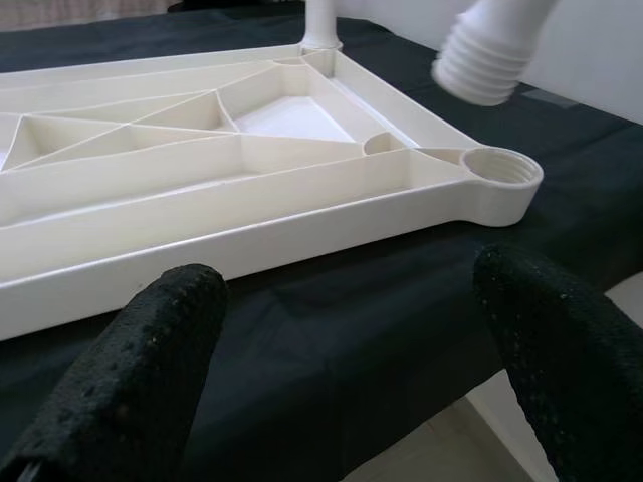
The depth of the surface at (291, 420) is 7 in.
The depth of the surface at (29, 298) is 7 in.
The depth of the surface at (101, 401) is 2 in.
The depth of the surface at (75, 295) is 7 in.
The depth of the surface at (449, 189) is 9 in.
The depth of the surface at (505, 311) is 3 in.
